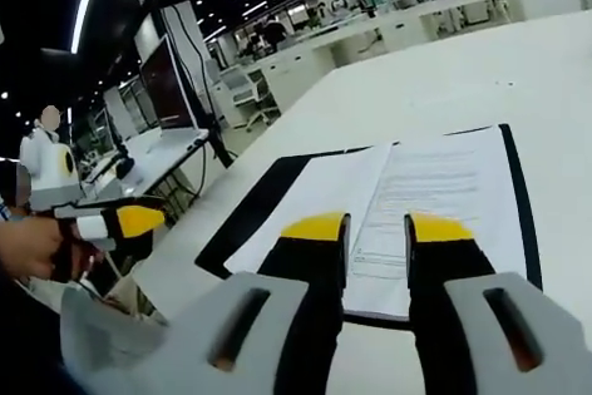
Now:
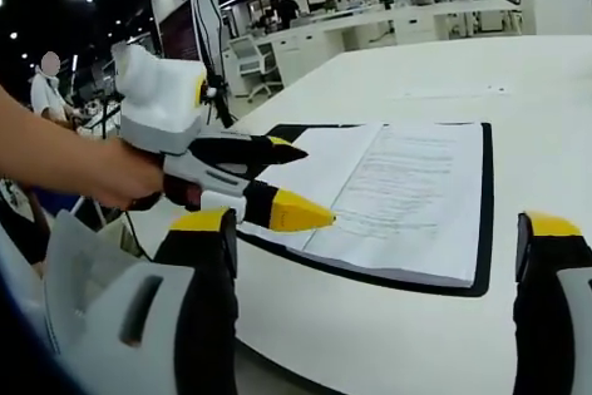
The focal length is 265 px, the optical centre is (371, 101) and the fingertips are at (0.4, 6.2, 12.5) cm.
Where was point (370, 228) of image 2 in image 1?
[400, 269]
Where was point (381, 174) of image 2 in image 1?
[402, 204]
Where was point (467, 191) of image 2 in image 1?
[500, 207]
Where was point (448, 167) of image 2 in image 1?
[473, 183]
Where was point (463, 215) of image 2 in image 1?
[502, 237]
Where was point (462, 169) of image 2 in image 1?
[489, 183]
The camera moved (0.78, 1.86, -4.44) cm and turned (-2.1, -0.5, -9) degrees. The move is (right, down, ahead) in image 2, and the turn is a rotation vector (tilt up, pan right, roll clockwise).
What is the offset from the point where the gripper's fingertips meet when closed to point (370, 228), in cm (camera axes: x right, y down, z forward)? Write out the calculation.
In image 1: (400, 269)
Lens distortion: too large to triangulate
Estimated depth ≈ 27.4 cm
Right of the camera ≈ -0.1 cm
Down from the camera ≈ 14.3 cm
Offset = (right, down, depth) − fingertips = (-0.1, 14.3, 27.4) − (0.4, 6.2, 12.5) = (-0.5, 8.1, 14.9) cm
Between the fingers? no
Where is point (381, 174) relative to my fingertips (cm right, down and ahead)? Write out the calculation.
In image 1: (402, 204)
Lens distortion: too large to triangulate
Estimated depth ≈ 36.4 cm
Right of the camera ≈ 1.5 cm
Down from the camera ≈ 10.3 cm
Offset = (right, down, depth) − fingertips = (1.5, 10.3, 36.4) − (0.4, 6.2, 12.5) = (1.1, 4.1, 23.9) cm
Between the fingers? no
